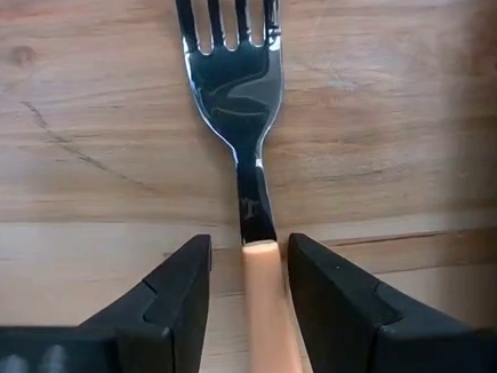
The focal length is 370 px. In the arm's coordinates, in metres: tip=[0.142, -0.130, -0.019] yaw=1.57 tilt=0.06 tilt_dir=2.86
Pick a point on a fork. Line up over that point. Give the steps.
Fork: pixel (237, 81)
Where the gripper would land: (252, 252)
Gap right in the picture ≈ -0.005 m
Gap up in the picture ≈ 0.048 m
Picture right, in the arm's axes = (cos(yaw), sin(yaw)) = (cos(1.57), sin(1.57)) = (0.001, 1.000)
Picture up, in the arm's axes = (-sin(yaw), cos(yaw)) = (-1.000, 0.001)
Move = gap right * picture right + gap up * picture up = -0.005 * (0.001, 1.000) + 0.048 * (-1.000, 0.001) = (-0.048, -0.005) m
Target = tip + move = (0.142, -0.130) + (-0.048, -0.005) = (0.094, -0.135) m
Distance to move = sqrt((-0.048)^2 + (-0.005)^2) = 0.048 m
Lined up before moving (within 0.02 m)? 0.048 >= 0.02, so no
